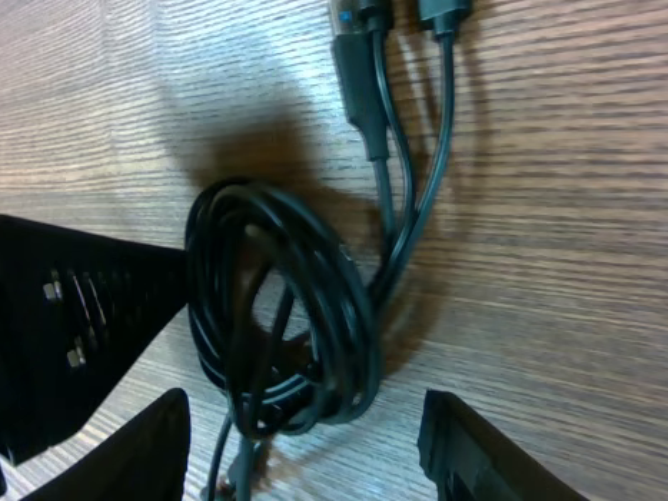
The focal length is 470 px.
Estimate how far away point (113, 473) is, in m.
0.061
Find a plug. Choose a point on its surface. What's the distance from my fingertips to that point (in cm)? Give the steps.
Where the fingertips would meet: pixel (312, 412), depth ≈ 9.5 cm
Plug: pixel (447, 20), depth ≈ 11.9 cm
Ahead = object depth − fingertip depth = 11.9 − 9.5 = 2.4 cm
Right of the fingertips ≈ 3.5 cm
Down from the fingertips ≈ -9.2 cm
Total distance = √(ahead² + right² + down²) = √(2.4² + 3.5² + (-9.2)²) = 10.1 cm
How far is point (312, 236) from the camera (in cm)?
13.7
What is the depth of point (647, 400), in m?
0.112
